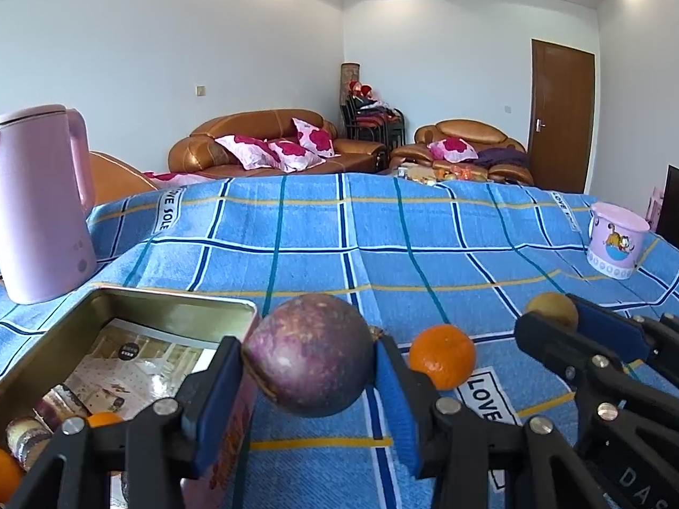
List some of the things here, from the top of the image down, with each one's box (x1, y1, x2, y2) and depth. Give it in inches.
brown leather sofa: [168, 109, 388, 178]; 86.6 in
pink floral pillow: [293, 118, 336, 158]; 116.5 in
brown leather sofa: [390, 119, 534, 185]; 124.2 in
pink floral pillow: [216, 135, 280, 170]; 84.6 in
pink floral pillow: [428, 137, 478, 163]; 117.5 in
pink floral pillow: [269, 140, 325, 173]; 97.1 in
pink floral pillow: [143, 172, 214, 190]; 53.4 in
orange fruit: [409, 324, 476, 391]; 7.2 in
orange fruit: [86, 412, 123, 428]; 5.3 in

